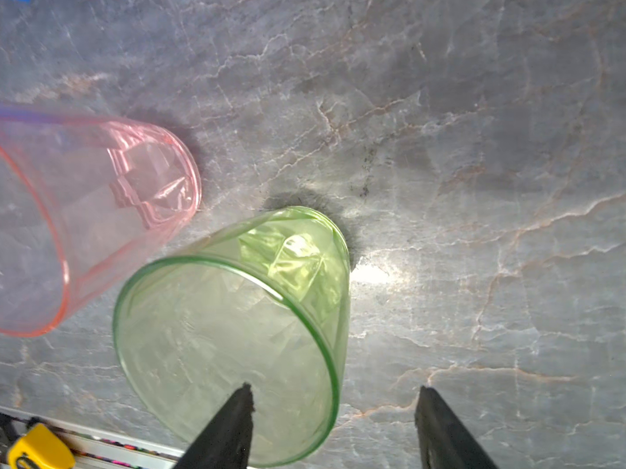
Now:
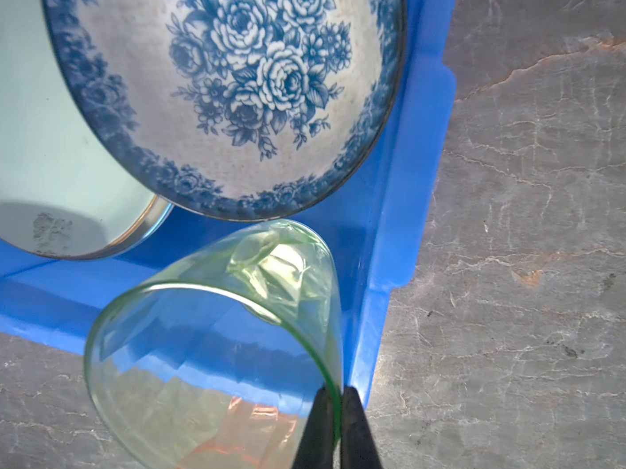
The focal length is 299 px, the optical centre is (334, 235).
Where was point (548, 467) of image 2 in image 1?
[596, 176]
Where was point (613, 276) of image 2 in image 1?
out of view
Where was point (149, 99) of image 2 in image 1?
out of view
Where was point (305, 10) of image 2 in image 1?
out of view
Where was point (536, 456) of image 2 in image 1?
[570, 160]
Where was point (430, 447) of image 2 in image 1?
[384, 194]
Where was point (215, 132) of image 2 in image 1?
out of view
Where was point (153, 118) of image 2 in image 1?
out of view
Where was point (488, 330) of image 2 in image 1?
out of view
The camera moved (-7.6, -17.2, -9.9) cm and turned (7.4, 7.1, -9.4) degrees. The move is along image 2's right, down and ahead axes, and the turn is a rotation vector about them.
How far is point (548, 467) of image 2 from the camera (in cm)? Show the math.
Match in image 1: (596, 176)
Lens distortion: small, but non-square pixels can throw off triangulation
Estimated depth ~ 25.2 cm
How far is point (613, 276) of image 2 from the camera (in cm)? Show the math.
Match in image 1: out of view, so can't triangulate
Estimated depth ~ 21.6 cm
